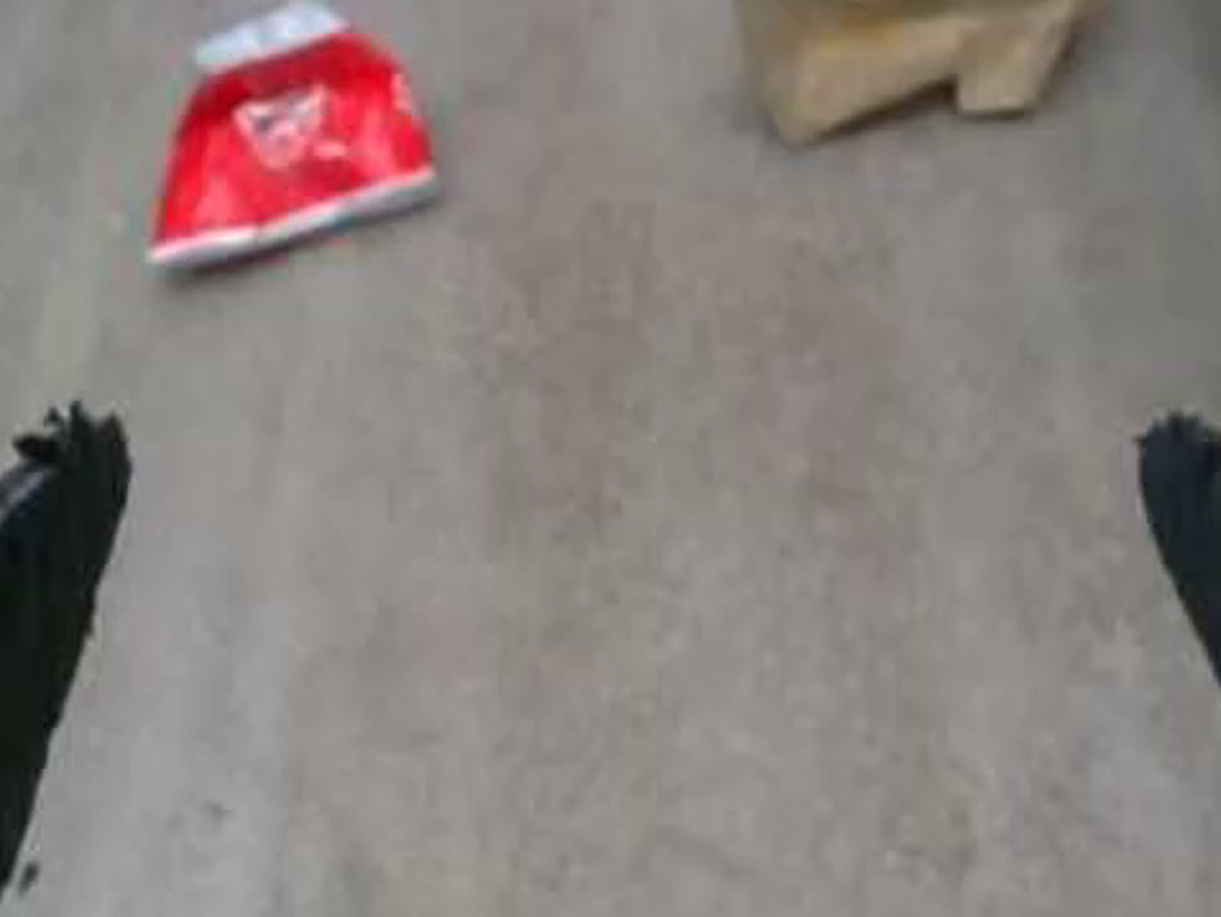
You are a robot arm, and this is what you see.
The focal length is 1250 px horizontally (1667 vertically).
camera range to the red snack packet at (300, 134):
69.0 centimeters
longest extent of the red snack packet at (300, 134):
14.0 centimeters
